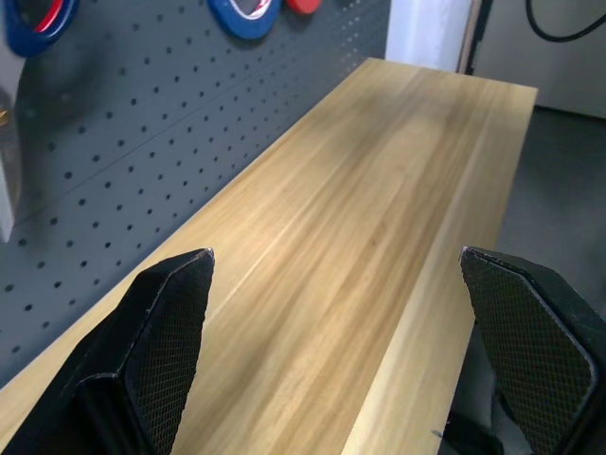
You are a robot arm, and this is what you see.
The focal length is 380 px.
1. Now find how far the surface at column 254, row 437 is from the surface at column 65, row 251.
Around 20.0cm
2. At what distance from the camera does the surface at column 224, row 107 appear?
Around 38.5cm
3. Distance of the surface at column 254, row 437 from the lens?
Around 23.7cm
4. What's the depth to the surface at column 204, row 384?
Around 26.2cm
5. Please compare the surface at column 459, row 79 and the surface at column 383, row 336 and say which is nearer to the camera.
The surface at column 383, row 336
